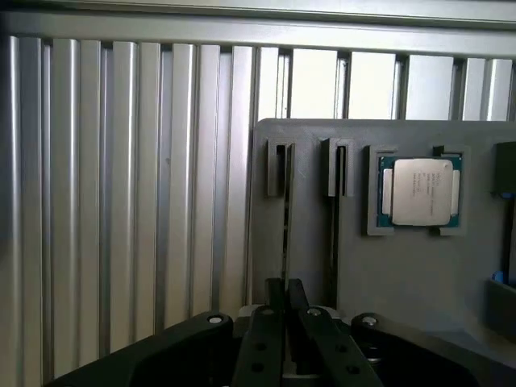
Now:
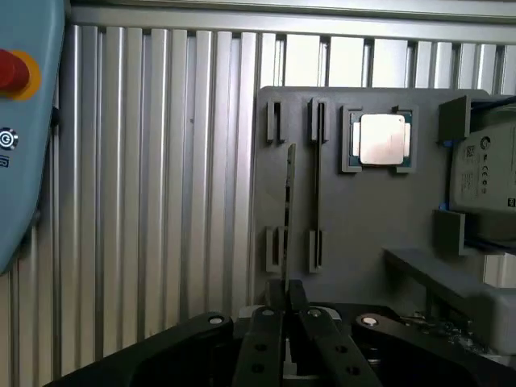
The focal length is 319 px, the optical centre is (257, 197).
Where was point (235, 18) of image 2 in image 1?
[225, 27]
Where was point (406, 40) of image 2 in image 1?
[452, 57]
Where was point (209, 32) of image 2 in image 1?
[189, 46]
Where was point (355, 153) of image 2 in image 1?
[386, 211]
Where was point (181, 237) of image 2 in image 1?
[154, 314]
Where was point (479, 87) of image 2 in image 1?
out of view
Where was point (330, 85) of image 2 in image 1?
[351, 114]
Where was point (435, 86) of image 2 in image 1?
[490, 117]
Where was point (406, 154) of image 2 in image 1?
[454, 212]
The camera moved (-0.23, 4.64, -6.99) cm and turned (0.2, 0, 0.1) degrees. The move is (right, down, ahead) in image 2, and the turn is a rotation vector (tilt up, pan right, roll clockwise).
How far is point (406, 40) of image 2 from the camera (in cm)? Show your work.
In image 1: (452, 57)
Lens distortion: small
With the camera's turn undone = (452, 57) rotated by (-0.2, 0, -0.1) degrees = (451, 58)
Parallax in x = 451 − 406 = 45 px
Pixels from centre = 451 − 257 = 194 px
Depth = (focal length × move right − pixels from centre × move ahead) ÷ parallax = (319 × (-0.23) − 194 × (-6.99)) ÷ 45 = (-73.37 − (-1356.06)) ÷ 45 = 1282.69 ÷ 45 = 28.5 cm
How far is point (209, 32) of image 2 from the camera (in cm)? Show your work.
In image 1: (189, 46)
Lens distortion: small
With the camera's turn undone = (189, 46) rotated by (-0.2, 0, -0.1) degrees = (189, 47)
Parallax in x = 189 − 209 = -20 px
Pixels from centre = 189 − 257 = -68 px
Depth = (focal length × move right − pixels from centre × move ahead) ÷ parallax = (319 × (-0.23) − (-68) × (-6.99)) ÷ (-20) = (-73.37 − 475.32) ÷ (-20) = -548.69 ÷ (-20) = 27.4 cm
